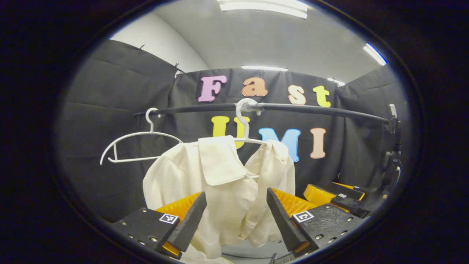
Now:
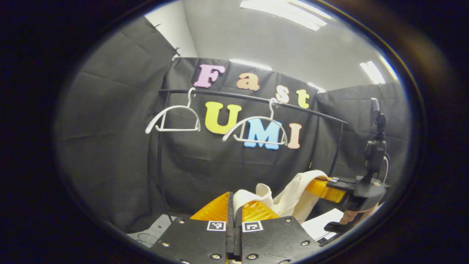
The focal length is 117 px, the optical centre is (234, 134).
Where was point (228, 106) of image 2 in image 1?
[235, 119]
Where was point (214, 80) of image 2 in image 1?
[217, 92]
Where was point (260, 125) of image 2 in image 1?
[274, 135]
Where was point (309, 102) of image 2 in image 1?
[329, 99]
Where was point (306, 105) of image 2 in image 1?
[327, 104]
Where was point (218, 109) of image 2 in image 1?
[224, 123]
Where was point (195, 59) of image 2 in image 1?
[196, 73]
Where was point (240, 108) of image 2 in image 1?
[248, 119]
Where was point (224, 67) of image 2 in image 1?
[226, 76]
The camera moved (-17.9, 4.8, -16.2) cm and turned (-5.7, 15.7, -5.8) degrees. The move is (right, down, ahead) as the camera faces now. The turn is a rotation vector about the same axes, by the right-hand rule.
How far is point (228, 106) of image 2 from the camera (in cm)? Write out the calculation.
In image 1: (235, 119)
Lens distortion: too large to triangulate
Depth by eye ≈ 107.0 cm
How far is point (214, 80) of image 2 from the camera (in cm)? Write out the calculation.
In image 1: (217, 92)
Lens distortion: too large to triangulate
Depth by eye ≈ 110.5 cm
